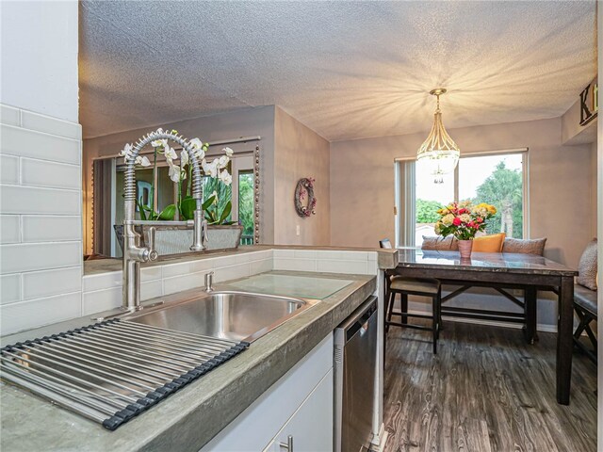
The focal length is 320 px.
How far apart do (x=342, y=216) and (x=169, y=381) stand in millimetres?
4256

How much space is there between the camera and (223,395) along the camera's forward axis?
22.2 inches

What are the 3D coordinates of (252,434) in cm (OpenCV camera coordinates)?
(-10, 44, 69)

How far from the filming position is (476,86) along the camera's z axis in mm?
2830

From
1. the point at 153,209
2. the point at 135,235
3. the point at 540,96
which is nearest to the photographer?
the point at 135,235

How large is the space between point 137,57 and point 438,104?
103 inches

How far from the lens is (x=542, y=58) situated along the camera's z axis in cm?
236

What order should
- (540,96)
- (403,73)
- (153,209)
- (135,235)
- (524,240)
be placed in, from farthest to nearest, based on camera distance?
(524,240), (540,96), (403,73), (153,209), (135,235)

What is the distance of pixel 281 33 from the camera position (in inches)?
82.0

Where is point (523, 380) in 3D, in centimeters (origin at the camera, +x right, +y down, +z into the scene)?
(167, 117, 245)

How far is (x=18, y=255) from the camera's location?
81 cm

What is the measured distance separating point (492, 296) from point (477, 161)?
5.48 ft

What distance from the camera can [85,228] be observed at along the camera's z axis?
457cm

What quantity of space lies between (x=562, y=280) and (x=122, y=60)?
3.48 meters

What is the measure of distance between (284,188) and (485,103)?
219cm

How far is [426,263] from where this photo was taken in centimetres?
262

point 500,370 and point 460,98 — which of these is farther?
point 460,98

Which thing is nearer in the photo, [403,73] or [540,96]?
[403,73]

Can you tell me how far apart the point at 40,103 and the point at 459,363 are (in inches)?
124

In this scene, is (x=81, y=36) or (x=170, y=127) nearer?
(x=81, y=36)

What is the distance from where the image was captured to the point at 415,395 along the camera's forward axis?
2268mm

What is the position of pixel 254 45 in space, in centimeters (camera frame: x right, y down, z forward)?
(-32, -124, 222)

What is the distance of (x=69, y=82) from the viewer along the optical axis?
931mm
